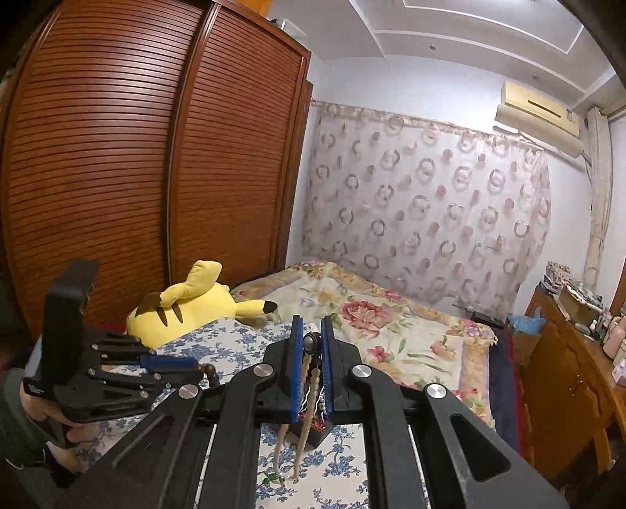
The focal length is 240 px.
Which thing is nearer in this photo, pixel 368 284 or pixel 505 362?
pixel 505 362

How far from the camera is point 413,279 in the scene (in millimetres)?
2036

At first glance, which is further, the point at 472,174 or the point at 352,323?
the point at 472,174

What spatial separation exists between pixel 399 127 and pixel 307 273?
1.51 meters

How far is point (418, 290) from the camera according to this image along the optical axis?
203.5 cm

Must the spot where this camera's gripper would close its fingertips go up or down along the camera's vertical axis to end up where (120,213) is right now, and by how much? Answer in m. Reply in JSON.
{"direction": "up", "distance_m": 0.217}

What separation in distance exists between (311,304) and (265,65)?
124.6 cm

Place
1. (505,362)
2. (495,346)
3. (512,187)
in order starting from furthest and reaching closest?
(512,187) > (495,346) > (505,362)

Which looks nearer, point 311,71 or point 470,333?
point 470,333

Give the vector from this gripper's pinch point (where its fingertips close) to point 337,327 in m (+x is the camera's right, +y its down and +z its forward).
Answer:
(0.116, 0.250, 0.939)

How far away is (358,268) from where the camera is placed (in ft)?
7.47

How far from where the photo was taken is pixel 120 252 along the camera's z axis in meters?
0.69

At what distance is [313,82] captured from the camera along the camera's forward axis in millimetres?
1963

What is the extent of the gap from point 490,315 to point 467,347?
3.480 feet

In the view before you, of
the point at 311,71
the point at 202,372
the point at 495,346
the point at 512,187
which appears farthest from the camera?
the point at 311,71

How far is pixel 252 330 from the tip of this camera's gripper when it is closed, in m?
0.45

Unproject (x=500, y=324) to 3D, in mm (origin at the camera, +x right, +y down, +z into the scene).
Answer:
(1648, 527, 1584)

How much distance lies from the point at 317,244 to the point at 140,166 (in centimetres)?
192.2

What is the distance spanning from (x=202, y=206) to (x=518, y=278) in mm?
2318

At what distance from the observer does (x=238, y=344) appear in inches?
19.04

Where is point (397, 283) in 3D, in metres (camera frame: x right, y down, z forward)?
(0.787, 0.180, 2.121)

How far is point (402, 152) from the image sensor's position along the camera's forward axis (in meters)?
1.82

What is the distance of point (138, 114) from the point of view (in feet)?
1.80

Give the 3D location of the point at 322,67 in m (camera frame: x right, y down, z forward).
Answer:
(0.115, -2.078, 1.929)

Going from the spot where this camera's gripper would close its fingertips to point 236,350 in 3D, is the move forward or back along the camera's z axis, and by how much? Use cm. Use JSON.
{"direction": "forward", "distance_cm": 33.9}

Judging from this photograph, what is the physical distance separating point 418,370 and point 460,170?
1634 millimetres

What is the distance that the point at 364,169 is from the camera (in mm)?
2022
